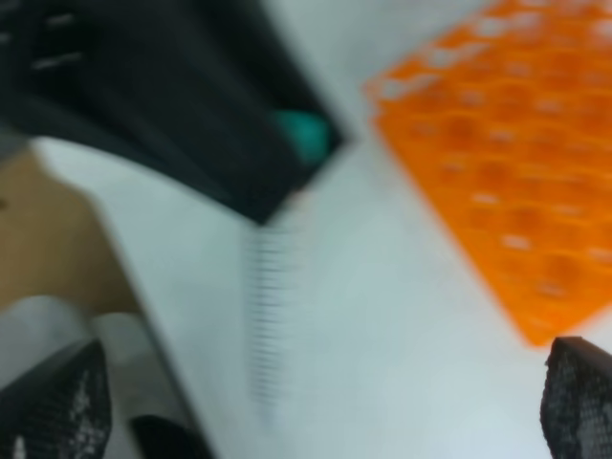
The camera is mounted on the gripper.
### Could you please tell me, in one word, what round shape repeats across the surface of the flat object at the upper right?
Circles

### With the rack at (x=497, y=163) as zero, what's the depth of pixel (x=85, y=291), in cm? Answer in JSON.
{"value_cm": 78.7}

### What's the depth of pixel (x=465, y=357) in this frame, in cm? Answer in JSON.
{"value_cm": 39.9}

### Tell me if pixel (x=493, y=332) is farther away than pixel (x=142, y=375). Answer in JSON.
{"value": false}

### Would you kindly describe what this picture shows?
A blurry view shows a black gripper at a clear tube with a teal top, beside an orange rack on a white surface.

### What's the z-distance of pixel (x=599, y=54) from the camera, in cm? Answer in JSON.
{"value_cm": 36.7}

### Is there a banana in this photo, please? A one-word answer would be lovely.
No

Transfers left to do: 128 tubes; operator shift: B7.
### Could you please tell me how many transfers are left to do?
There are 128 tubes left to transfer.

